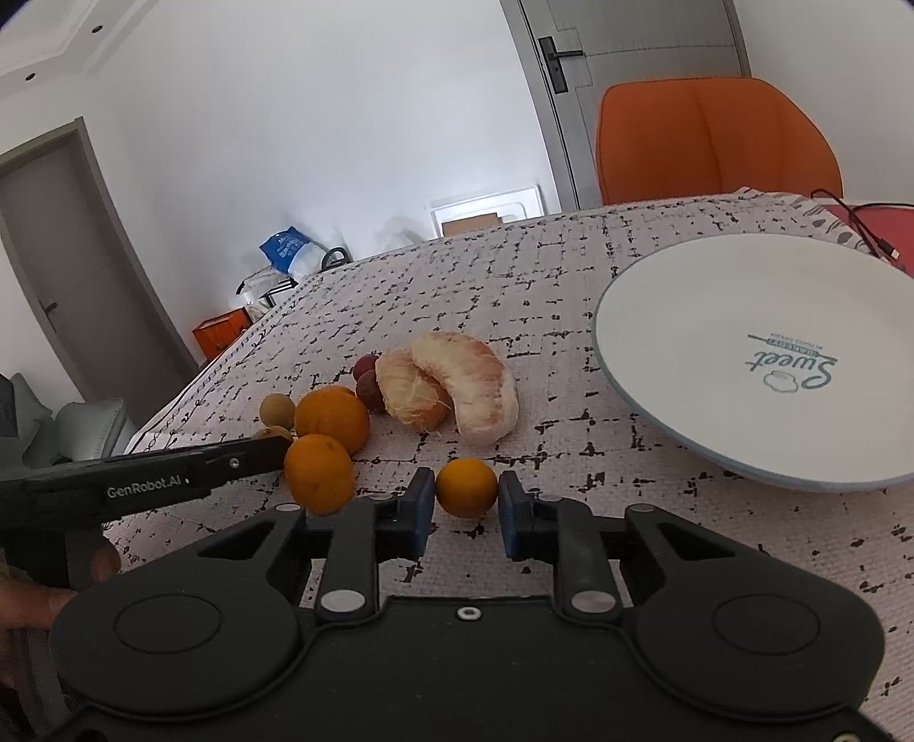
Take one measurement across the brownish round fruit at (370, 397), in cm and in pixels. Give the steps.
Actual span ≈ 2.4 cm
Edge pixels: (362, 374), (375, 412)
Span in pixels = sqrt((375 - 362)^2 + (412 - 374)^2) = 40 px
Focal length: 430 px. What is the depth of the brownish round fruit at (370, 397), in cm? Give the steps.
Distance from the camera = focal length * actual span / span in pixels = 430 * 2.4 / 40 = 25.8 cm
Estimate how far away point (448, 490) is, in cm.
13.8
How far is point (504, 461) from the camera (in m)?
0.197
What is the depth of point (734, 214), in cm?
34.0
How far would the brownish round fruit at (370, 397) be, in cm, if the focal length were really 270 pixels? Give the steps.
Distance from the camera = focal length * actual span / span in pixels = 270 * 2.4 / 40 = 16.2 cm
